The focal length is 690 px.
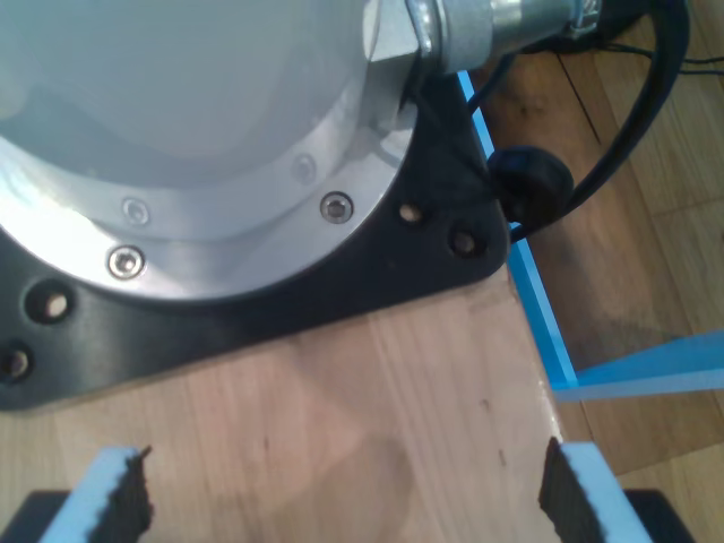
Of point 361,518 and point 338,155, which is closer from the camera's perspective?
point 338,155

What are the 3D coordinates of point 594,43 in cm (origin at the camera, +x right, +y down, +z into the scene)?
(38.5, -38.9, 116.1)

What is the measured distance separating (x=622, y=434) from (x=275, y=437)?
0.936 meters

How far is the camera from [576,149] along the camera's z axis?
1132 millimetres

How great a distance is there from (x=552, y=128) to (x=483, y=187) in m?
1.003

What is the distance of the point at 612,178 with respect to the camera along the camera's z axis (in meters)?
1.083

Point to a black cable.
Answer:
[634, 113]

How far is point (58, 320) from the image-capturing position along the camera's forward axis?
179 millimetres

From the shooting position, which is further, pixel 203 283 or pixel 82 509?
pixel 203 283

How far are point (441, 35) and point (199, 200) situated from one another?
0.072 metres

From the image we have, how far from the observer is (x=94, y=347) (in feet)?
0.582

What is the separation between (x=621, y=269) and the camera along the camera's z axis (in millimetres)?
1056

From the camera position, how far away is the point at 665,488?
99.7 cm

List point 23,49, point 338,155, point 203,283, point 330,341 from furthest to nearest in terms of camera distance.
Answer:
point 330,341, point 203,283, point 338,155, point 23,49

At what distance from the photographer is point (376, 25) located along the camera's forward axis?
0.102 metres

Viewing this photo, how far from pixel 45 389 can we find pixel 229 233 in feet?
0.245

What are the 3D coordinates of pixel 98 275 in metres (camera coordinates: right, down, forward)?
(-0.063, 0.000, 0.167)

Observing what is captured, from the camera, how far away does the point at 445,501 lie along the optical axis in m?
0.184
